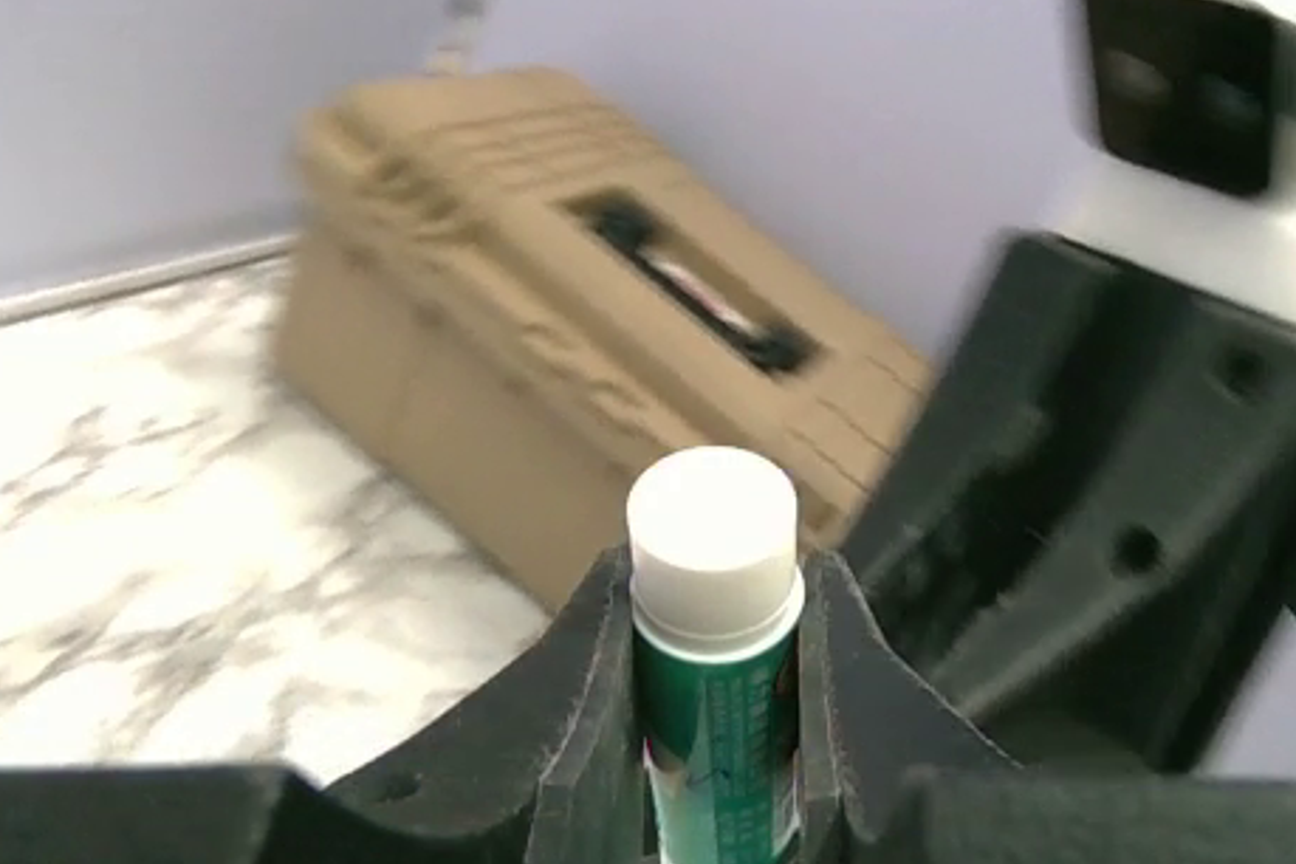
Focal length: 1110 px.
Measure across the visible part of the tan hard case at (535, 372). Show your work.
Real span ≈ 27.7 cm
Opposite edges: (432, 500), (696, 176)
Span in pixels = sqrt((696 - 432)^2 + (500 - 176)^2) = 418 px
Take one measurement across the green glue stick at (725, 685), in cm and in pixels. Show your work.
Real span ≈ 1.4 cm
Opposite edges: (638, 689), (793, 682)
Span in pixels = sqrt((793 - 638)^2 + (689 - 682)^2) = 155 px
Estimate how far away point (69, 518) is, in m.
0.58
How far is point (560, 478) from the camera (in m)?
0.64
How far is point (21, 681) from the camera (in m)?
0.51
